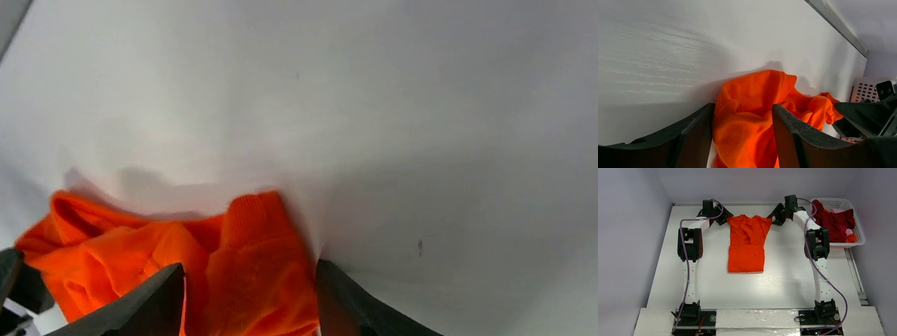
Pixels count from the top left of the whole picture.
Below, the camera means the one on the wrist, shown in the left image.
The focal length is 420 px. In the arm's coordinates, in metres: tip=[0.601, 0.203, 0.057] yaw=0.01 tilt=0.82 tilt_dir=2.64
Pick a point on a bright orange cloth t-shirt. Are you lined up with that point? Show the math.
Bright orange cloth t-shirt: pixel (242, 318)
Spot straight below the gripper: (250, 269)
Offset right in the image ≈ 0.013 m
Offset up in the image ≈ -0.003 m
Image right, in the arm's axes = (cos(yaw), sin(yaw)) = (cos(0.01), sin(0.01)) = (1.000, 0.010)
Image up, in the arm's axes = (-sin(yaw), cos(yaw)) = (-0.010, 1.000)
Move = offset right · image right + offset up · image up = 0.013 · (1.000, 0.010) + (-0.003) · (-0.010, 1.000) = (0.013, -0.003) m
Goal = tip + move = (0.601, 0.203) + (0.013, -0.003) = (0.614, 0.200) m
Length of the move = √(0.013² + (-0.003)²) = 0.013 m
Lined up (within 0.02 m)? 0.013 < 0.02, so yes
